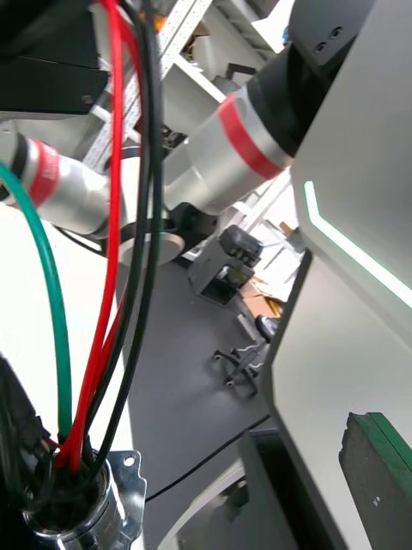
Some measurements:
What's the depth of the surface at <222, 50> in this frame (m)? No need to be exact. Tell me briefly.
It's 2.4 m away.
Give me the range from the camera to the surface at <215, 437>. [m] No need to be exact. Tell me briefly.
Around 1.9 m.
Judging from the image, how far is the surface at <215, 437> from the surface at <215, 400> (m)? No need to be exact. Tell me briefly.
Around 0.3 m.
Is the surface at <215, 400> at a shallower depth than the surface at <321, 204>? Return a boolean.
false
